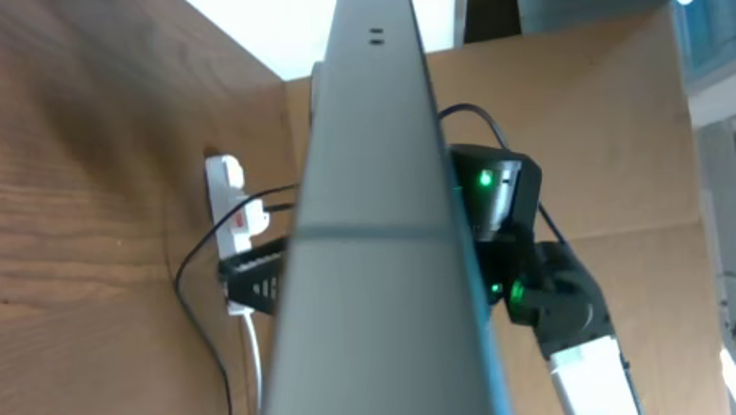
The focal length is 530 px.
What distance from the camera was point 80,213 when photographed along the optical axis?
0.447 m

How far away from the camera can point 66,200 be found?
0.432m

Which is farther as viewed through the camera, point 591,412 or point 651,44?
point 651,44

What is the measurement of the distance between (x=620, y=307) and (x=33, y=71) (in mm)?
1012

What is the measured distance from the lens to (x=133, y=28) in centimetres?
58.4

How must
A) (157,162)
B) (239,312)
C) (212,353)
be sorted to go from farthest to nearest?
(239,312)
(212,353)
(157,162)

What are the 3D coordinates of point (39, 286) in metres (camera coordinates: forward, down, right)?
(0.388, 0.058, -0.237)

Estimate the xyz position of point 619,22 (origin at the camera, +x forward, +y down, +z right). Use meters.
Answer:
(1.029, -0.362, 0.492)

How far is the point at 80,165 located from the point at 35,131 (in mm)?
52

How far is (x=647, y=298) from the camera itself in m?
1.009

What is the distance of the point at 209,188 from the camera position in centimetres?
70.1

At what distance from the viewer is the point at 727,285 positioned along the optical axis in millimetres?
3281

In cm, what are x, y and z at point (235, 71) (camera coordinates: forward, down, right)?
(87.6, -21.9, -21.2)

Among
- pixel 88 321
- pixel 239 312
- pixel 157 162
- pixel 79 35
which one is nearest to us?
pixel 88 321

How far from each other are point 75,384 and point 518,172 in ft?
1.206

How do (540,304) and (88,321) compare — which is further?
(88,321)

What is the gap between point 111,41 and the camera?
0.536 metres

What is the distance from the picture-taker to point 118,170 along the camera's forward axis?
20.07 inches

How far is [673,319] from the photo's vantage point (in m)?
0.999

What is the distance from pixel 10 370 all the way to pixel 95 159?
7.76 inches

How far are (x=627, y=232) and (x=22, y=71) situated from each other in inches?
39.03

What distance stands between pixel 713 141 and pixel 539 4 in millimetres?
3007

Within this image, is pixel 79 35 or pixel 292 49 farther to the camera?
pixel 292 49
